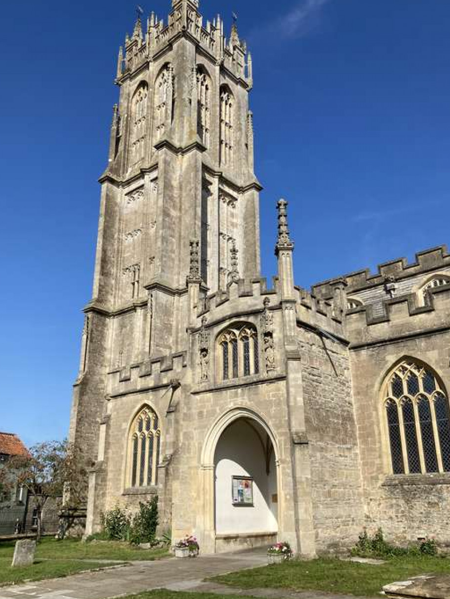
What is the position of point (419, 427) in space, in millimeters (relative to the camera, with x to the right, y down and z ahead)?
(6300, 4143, 17275)

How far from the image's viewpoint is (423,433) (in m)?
17.2

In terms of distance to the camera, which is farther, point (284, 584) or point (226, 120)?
point (226, 120)

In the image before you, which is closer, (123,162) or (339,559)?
(339,559)

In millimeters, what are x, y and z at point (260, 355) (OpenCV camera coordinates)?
(1202, 1892, 17822)

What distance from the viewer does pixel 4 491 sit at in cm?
2399

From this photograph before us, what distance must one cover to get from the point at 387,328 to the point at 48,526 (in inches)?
1002

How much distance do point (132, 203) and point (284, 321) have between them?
26.3 m

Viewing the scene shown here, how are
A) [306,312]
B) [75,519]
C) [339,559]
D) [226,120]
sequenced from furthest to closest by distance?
[226,120] > [75,519] > [306,312] > [339,559]

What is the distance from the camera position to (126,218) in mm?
40680

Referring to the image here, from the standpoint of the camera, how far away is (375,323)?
62.5ft

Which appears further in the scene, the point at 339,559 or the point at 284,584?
the point at 339,559

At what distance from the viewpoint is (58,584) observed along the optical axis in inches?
481

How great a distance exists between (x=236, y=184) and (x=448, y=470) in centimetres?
3068

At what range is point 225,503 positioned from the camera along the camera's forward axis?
1862 centimetres

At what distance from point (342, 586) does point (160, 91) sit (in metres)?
40.7

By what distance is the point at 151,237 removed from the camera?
37.8 meters

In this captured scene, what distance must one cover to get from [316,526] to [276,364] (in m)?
4.97

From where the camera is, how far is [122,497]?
2408cm

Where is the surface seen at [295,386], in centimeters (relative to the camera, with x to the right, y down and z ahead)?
(219, 271, 1660)

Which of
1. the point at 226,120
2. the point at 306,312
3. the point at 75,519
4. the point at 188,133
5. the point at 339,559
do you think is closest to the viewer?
the point at 339,559

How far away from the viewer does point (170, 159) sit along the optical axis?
37765 millimetres

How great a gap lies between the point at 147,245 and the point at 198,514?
77.2 ft
